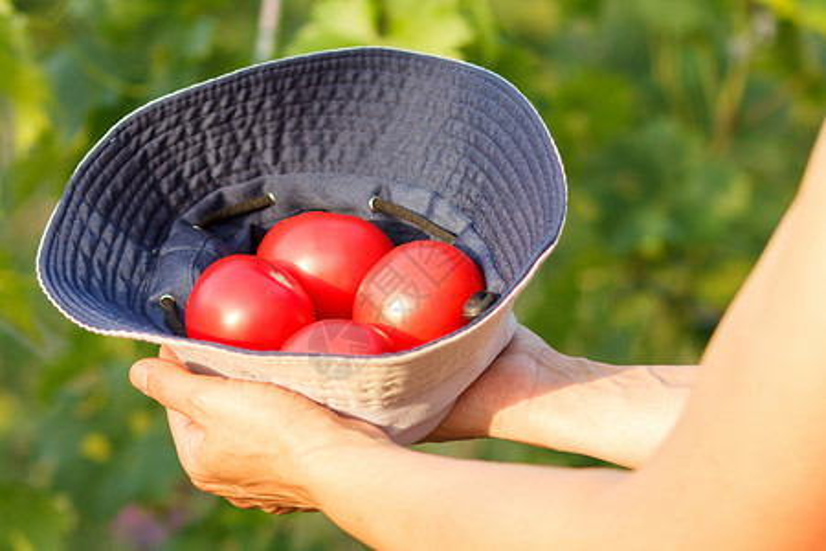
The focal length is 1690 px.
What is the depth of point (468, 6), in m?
1.215
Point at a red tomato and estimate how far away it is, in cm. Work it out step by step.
Position in the image: (327, 256)
Opposite edges: (265, 236), (369, 269)
Apparent span = √((369 - 265)² + (269 - 236)²) = 109 px
Real span ≈ 6.7 cm
Distance from the camera = focal length × real span / apparent span = 1690 × 6.7 / 109 = 103.9 cm
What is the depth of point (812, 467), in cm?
70.4
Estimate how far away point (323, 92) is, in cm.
103.9
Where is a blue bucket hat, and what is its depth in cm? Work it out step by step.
Position in the image: (305, 166)
Opposite edges: (44, 232), (566, 191)
Apparent span = √((566 - 44)² + (232 - 191)²) = 524 px
Real span ≈ 31.5 cm
Distance from the camera = focal length × real span / apparent span = 1690 × 31.5 / 524 = 101.6 cm
